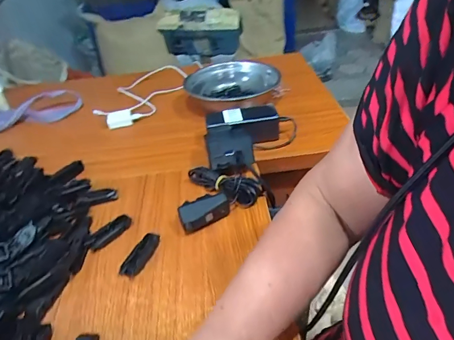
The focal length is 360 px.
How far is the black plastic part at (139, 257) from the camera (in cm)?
46.2
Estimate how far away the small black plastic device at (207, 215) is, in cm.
49.6
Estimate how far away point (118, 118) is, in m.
0.742
